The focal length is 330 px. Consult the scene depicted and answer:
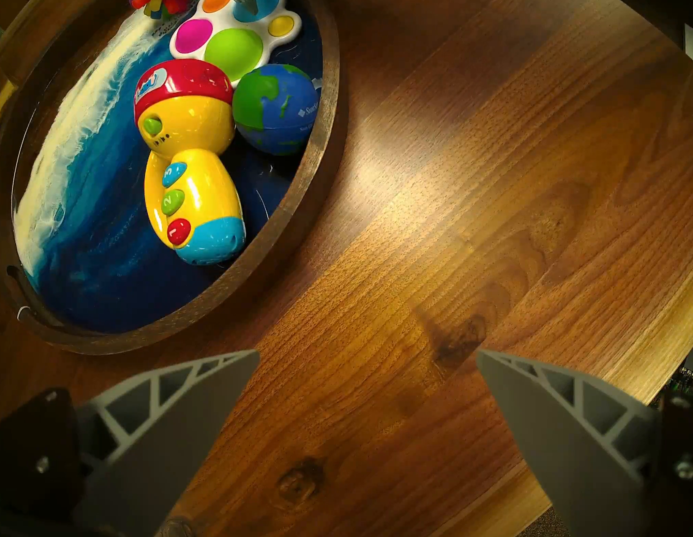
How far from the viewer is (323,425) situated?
253mm

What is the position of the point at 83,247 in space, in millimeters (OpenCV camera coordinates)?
(-256, -20, 298)

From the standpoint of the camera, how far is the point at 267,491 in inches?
10.03

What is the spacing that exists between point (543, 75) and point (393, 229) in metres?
0.190

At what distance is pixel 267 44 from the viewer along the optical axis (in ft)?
0.919

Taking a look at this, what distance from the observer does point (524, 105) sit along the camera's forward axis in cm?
25.4

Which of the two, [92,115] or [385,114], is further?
[92,115]

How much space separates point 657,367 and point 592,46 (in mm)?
286

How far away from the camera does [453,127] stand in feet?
0.860

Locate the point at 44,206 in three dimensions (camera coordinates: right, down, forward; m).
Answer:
(-0.328, -0.066, 0.314)

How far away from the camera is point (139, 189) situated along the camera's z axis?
29.4cm

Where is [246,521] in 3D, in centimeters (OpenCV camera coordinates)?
(-8.6, 21.3, 25.5)

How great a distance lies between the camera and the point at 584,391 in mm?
71

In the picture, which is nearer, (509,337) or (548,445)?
(548,445)

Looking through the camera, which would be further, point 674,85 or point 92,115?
point 92,115

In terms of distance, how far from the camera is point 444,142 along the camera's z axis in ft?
0.859

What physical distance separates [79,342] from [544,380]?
32.2cm

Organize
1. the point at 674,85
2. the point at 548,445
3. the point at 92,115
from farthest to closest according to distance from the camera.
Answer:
the point at 92,115
the point at 674,85
the point at 548,445

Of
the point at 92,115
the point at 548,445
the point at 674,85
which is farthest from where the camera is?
the point at 92,115

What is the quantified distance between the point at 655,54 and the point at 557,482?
15.56 inches

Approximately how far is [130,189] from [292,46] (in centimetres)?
20.0

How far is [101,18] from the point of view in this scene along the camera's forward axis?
0.331 meters

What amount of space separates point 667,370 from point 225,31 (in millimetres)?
475
